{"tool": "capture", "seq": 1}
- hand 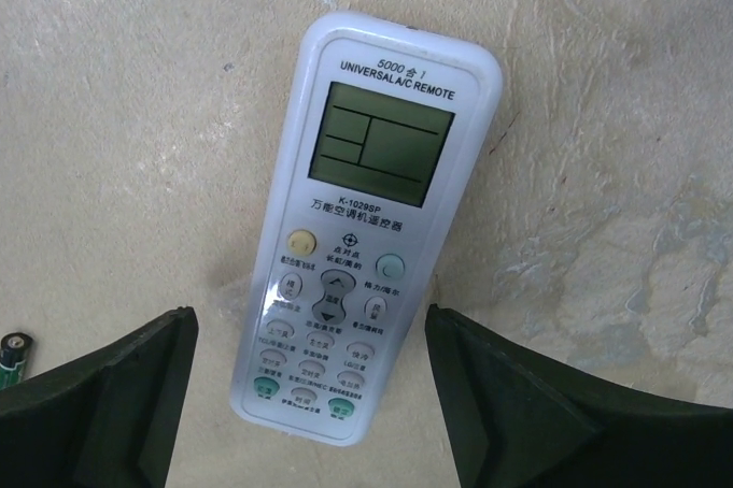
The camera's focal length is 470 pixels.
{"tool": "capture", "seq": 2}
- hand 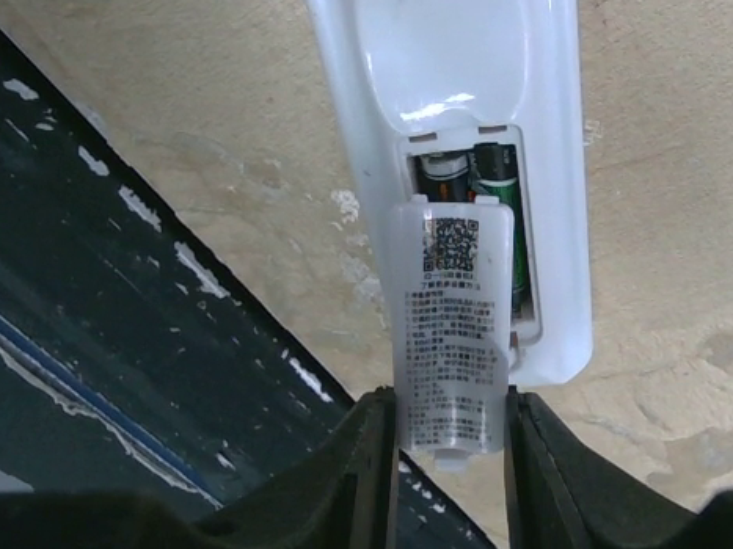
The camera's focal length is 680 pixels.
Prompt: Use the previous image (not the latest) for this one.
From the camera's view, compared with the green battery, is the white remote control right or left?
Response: Right.

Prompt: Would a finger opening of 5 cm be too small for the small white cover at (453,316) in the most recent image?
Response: No.

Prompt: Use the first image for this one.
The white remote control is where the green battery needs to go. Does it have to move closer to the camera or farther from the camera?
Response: Closer.

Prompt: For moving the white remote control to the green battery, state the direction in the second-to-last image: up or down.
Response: Down.

